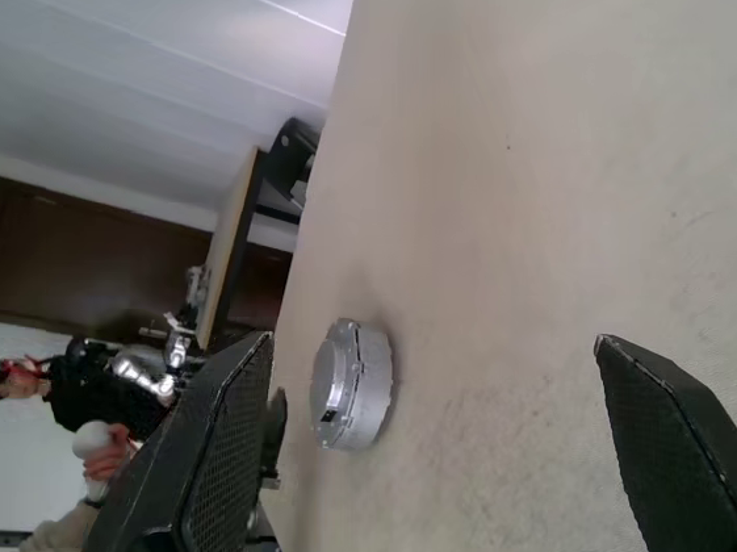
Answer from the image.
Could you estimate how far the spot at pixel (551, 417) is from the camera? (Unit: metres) around 0.206 metres
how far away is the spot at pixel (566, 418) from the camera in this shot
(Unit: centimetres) around 19.8 centimetres
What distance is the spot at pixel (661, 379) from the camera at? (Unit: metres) around 0.082 metres
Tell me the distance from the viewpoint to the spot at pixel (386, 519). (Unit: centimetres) around 31.1 centimetres
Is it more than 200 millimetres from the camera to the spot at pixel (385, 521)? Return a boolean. true
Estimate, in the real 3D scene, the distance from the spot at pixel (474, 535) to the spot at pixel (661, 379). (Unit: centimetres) around 18.1 centimetres
